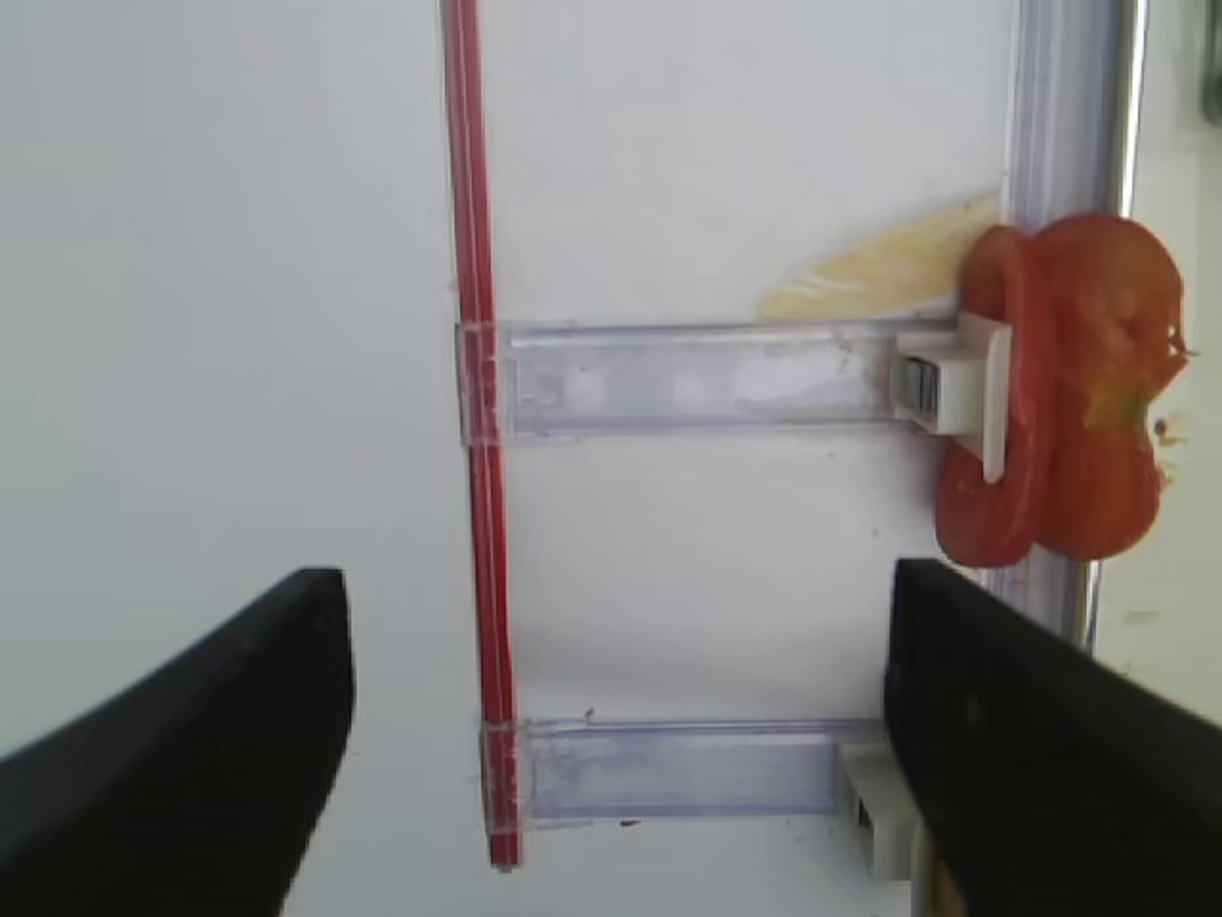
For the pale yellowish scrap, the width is 23 millimetres.
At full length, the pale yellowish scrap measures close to 65 millimetres.
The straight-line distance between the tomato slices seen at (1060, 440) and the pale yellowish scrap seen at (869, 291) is 70 millimetres.
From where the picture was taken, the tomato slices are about 253 millimetres away.
